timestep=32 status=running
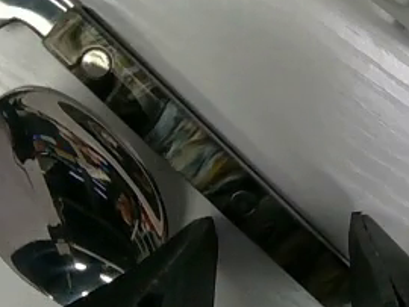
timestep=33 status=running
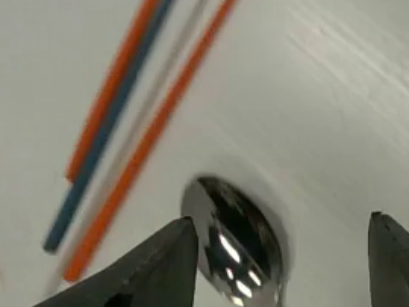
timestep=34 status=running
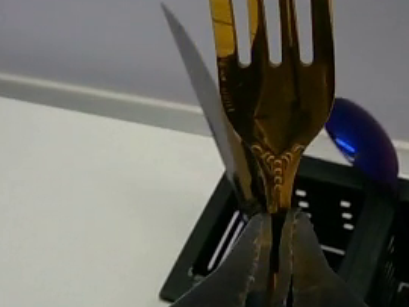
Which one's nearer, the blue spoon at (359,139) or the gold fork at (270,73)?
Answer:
The gold fork
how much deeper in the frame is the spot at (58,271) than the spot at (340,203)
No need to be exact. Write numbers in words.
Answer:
Sixteen centimetres
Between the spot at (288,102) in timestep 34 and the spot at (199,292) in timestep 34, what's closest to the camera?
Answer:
The spot at (199,292) in timestep 34
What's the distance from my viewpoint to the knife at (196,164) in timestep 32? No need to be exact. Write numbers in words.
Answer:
Fifteen centimetres
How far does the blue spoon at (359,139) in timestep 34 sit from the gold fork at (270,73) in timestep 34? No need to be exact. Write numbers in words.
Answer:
Eighteen centimetres
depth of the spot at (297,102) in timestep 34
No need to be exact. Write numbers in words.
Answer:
Fourteen centimetres
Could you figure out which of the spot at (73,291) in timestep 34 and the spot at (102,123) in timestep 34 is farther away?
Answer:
The spot at (102,123) in timestep 34
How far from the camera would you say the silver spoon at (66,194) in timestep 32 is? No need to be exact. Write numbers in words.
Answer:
Thirteen centimetres
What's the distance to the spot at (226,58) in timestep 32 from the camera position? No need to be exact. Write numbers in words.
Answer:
Fourteen centimetres
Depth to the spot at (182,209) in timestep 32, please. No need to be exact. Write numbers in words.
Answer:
Fifteen centimetres
